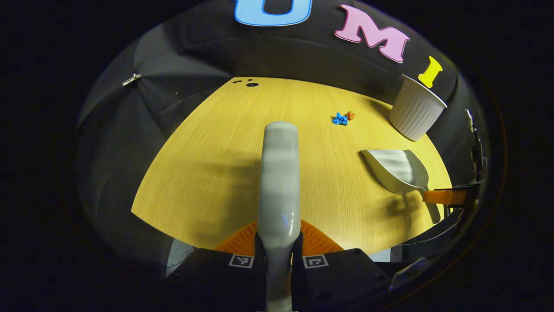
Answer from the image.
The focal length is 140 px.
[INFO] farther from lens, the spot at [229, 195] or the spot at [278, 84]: The spot at [278, 84]
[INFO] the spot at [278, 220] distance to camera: 10.5 cm
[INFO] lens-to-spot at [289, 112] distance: 39.5 cm
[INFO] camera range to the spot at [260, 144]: 31.0 cm
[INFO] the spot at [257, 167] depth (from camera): 27.0 cm
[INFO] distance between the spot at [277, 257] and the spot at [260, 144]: 26.0 cm
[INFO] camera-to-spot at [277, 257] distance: 9.1 cm
